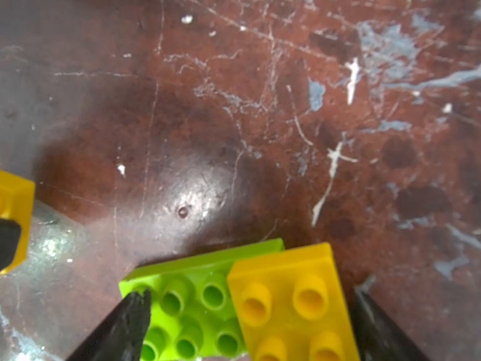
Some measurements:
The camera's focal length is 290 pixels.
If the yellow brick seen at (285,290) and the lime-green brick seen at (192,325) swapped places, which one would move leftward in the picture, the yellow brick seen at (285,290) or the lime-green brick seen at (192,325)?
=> The yellow brick.
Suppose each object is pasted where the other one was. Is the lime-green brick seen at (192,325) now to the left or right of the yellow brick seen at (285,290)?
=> Right.
